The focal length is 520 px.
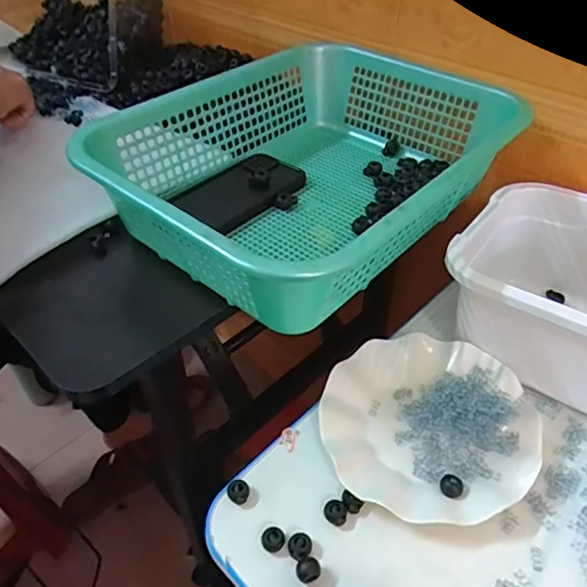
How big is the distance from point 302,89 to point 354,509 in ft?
1.625

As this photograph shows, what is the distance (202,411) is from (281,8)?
1.779 feet

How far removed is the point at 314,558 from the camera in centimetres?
38.7

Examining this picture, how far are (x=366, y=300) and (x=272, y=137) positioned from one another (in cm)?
25.8

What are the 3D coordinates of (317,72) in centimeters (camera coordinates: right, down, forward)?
(3.0, -27.7, 65.1)

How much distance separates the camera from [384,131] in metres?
0.660

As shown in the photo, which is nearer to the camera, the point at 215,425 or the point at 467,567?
the point at 467,567

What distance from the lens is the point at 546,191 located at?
54.1cm

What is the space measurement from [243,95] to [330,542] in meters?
0.467

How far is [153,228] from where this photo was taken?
446 millimetres

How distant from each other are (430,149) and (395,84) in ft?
0.291

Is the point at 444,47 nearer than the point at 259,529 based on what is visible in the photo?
No

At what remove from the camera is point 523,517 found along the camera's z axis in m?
0.415

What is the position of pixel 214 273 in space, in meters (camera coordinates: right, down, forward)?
(-0.063, -0.016, 0.415)

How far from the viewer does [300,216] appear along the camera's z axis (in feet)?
1.767

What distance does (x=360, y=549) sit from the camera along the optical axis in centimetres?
39.7

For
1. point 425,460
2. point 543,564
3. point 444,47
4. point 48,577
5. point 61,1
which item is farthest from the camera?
point 48,577

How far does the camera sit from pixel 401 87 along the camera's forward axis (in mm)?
625

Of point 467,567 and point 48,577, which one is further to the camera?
point 48,577

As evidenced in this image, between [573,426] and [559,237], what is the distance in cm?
20.7

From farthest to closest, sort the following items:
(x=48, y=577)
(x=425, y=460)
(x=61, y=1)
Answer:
(x=48, y=577) → (x=61, y=1) → (x=425, y=460)

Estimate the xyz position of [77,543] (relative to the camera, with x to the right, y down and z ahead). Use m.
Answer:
(-0.437, 0.506, 1.052)

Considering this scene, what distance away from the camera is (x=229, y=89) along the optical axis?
575mm
